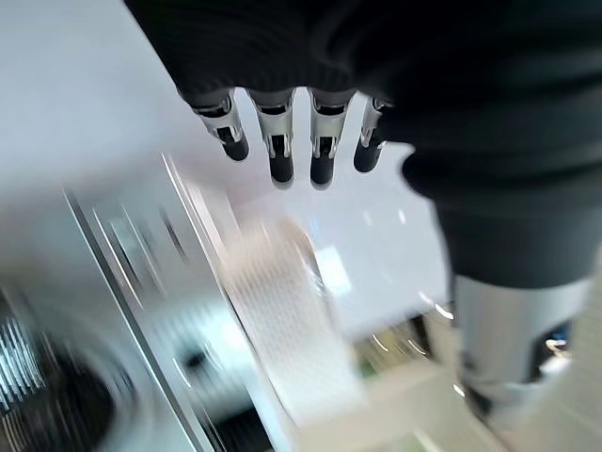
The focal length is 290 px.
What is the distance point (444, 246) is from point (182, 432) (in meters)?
0.516

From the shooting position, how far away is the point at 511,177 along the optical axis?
52mm

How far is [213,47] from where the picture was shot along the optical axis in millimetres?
64

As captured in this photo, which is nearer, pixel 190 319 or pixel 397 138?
pixel 397 138

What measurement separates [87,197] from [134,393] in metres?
0.278

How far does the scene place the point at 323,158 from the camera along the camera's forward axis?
158 mm

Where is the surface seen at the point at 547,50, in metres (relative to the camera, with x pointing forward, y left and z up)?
(0.041, -0.034, 0.027)

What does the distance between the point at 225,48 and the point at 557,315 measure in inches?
3.59

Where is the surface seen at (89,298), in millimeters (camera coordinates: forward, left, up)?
(388, 286, -74)

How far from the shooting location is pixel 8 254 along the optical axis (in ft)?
1.197

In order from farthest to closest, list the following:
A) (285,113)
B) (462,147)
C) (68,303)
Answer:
(68,303)
(285,113)
(462,147)

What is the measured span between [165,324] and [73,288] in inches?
4.79

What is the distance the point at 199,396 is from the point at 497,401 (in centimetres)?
44.8

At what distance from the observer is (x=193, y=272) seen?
0.409 meters

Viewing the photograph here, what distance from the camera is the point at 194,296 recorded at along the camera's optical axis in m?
0.412

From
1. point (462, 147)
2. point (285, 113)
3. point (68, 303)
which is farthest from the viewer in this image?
point (68, 303)

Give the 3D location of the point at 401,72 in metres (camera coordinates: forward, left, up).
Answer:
(0.054, -0.017, 0.031)

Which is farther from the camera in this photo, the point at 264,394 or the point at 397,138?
the point at 264,394

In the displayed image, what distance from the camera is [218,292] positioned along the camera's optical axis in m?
0.419

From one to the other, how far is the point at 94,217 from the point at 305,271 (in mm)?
286

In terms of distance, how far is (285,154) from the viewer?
16.3 centimetres

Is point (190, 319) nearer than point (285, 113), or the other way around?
point (285, 113)

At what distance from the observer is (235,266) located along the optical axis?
44.0cm
